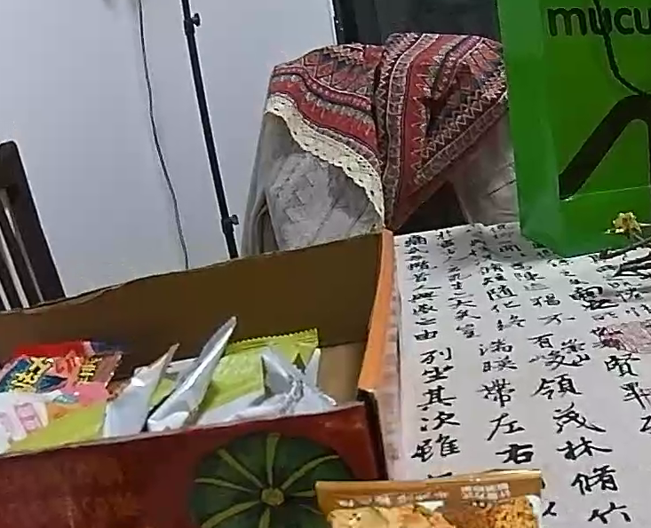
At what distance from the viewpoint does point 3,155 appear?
1.202m

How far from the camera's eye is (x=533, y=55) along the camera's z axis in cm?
50.6

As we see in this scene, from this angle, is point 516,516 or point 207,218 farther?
point 207,218

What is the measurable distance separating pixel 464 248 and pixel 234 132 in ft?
4.412

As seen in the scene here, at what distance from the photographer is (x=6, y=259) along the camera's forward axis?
117.0 cm

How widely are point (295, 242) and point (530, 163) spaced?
0.627m

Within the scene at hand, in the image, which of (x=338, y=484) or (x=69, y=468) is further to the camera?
(x=69, y=468)

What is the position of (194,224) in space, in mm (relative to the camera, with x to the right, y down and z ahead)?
(-386, -122, 1921)

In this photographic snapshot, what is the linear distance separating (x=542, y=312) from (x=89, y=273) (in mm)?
1325

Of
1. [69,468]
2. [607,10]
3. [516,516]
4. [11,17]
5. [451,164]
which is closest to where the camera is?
[516,516]

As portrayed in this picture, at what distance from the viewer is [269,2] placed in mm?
1827

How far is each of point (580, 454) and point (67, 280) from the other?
1.366 meters

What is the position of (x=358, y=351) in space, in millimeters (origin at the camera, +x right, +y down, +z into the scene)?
(21, 55, 416)

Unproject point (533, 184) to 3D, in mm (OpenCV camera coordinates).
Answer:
(182, -75, 570)

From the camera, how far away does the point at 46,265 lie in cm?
124.8

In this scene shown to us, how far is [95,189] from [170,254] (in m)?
0.419

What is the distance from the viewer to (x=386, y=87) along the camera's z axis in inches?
44.24

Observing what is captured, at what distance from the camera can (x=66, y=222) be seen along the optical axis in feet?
4.817

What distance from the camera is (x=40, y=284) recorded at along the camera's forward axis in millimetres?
1232

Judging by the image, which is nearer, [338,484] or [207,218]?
[338,484]

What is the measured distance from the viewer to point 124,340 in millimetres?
450

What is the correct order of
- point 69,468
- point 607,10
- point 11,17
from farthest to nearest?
1. point 11,17
2. point 607,10
3. point 69,468

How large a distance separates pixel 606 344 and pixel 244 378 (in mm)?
205
